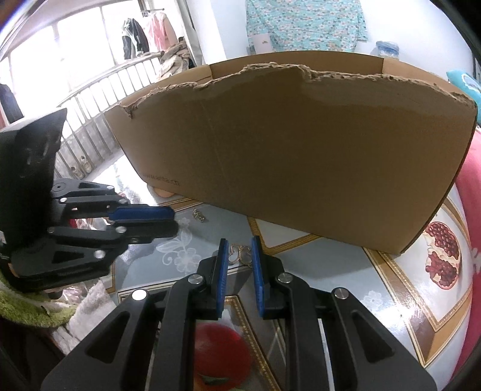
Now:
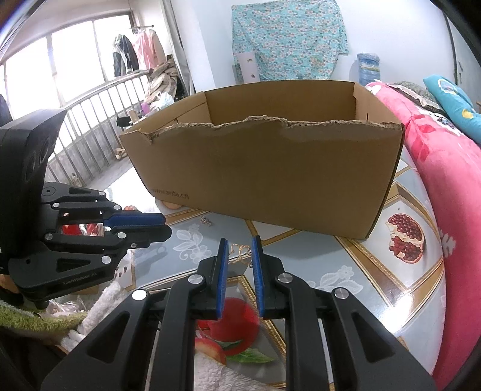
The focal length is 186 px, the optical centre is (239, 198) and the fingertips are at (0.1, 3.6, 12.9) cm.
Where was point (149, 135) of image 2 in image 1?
[128, 108]
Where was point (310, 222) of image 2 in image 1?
[335, 227]
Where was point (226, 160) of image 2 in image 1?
[222, 134]
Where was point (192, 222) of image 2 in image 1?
[183, 216]
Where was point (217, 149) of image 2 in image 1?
[210, 118]
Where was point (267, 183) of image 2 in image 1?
[281, 168]
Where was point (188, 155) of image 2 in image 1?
[174, 130]
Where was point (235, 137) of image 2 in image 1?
[232, 100]
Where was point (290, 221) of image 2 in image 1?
[307, 222]
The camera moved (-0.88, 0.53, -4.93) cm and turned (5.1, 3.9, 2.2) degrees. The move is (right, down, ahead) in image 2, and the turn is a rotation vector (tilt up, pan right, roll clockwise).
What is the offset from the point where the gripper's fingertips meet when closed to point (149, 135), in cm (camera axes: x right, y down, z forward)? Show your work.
Same point in image 1: (128, 108)
Lens distortion: too large to triangulate
Estimated depth ≈ 16.9 cm
Right of the camera ≈ -9.3 cm
Down from the camera ≈ -6.6 cm
Offset = (right, down, depth) − fingertips = (-9.3, -6.6, 16.9) − (0.1, 3.6, 12.9) = (-9.4, -10.2, 4.0) cm
Between the fingers? no
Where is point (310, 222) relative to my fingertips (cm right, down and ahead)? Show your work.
Same point in image 1: (335, 227)
Lens distortion: significant, but it mostly cancels in the depth
Corrected for the turn = (335, 227) rotated by (-5.1, -3.9, -2.2) degrees = (322, 240)
Shift in y = 240 − 222 = 18 px
Pixels from centre = 240 − 198 = 42 px
Depth = (focal length × move down − pixels from centre × move ahead) ÷ shift = (186 × 0.53 − 42 × (-4.93)) ÷ 18 = (98.58 − (-207.06)) ÷ 18 = 305.64 ÷ 18 = 17.0 cm
Right of the camera ≈ 6.9 cm
Down from the camera ≈ 2.3 cm
Offset = (right, down, depth) − fingertips = (6.9, 2.3, 17.0) − (0.1, 3.6, 12.9) = (6.8, -1.3, 4.1) cm
Between the fingers? no
